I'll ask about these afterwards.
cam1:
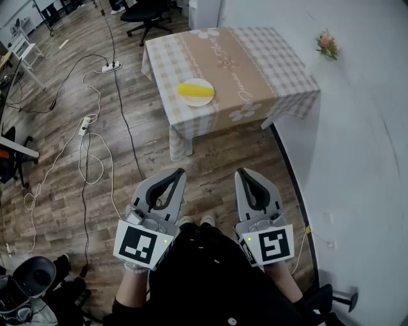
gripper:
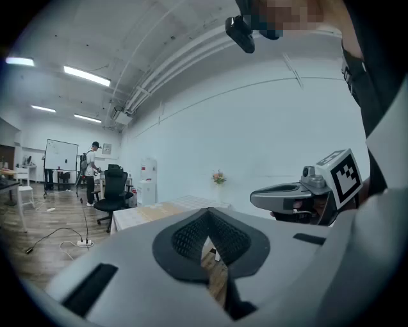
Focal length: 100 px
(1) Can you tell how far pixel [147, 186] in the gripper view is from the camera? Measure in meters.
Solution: The camera is 1.63m from pixel [147, 186] in the gripper view.
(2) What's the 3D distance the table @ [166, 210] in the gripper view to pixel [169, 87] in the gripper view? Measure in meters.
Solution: That's roughly 2.66m.
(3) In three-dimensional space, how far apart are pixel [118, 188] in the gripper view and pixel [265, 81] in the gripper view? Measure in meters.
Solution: About 2.93m.
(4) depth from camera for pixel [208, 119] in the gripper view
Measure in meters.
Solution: Its depth is about 1.23m.
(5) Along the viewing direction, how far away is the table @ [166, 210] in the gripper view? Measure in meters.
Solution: 0.77m.
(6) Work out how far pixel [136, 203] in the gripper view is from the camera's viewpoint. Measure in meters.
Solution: Close to 1.90m.
